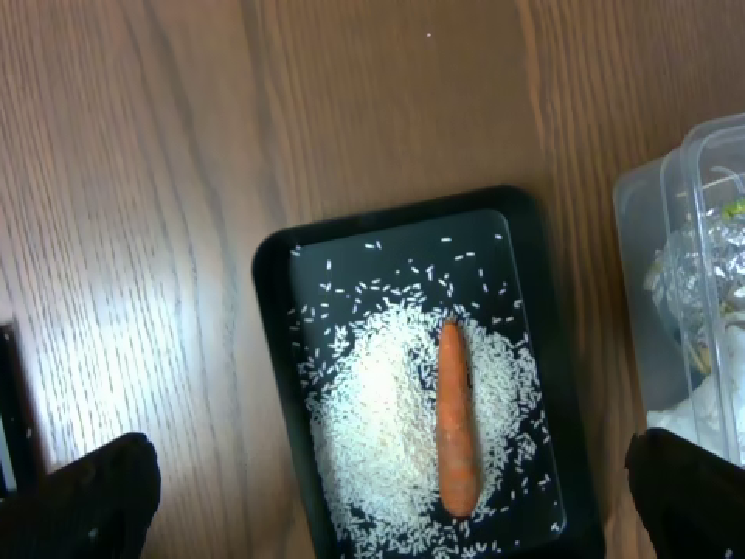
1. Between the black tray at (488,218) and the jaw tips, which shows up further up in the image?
In the image, the black tray at (488,218) appears further up.
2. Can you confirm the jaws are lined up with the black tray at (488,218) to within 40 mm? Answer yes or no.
No.
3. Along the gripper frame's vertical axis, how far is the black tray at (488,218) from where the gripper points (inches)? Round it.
It's 2 in down in the gripper's frame.
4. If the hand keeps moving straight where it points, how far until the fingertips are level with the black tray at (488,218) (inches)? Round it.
11 in along the approach axis.
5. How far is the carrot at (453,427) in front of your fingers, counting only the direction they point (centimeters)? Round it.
Approximately 20 cm.
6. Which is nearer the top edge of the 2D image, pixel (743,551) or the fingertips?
The fingertips are nearer the top of the 2D image than pixel (743,551).
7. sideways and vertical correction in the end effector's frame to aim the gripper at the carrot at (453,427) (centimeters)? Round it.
Move 4 cm right and 17 cm down.
